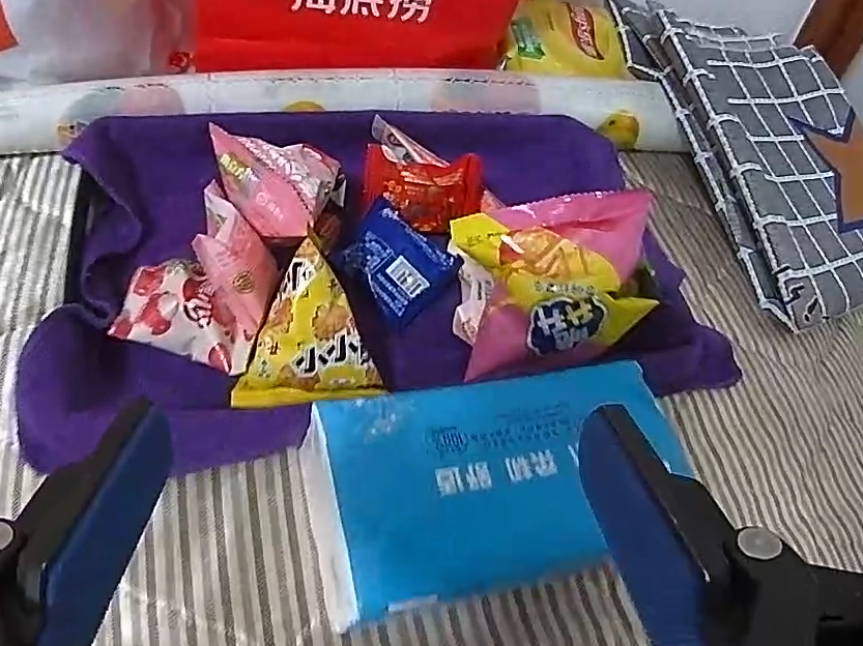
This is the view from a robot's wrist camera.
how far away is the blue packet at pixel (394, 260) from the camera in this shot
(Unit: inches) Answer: 13.6 in
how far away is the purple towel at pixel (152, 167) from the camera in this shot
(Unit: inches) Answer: 15.0 in
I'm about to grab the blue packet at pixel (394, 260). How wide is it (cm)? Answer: 5.7 cm
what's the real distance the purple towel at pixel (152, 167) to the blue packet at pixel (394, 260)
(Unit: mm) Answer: 164 mm
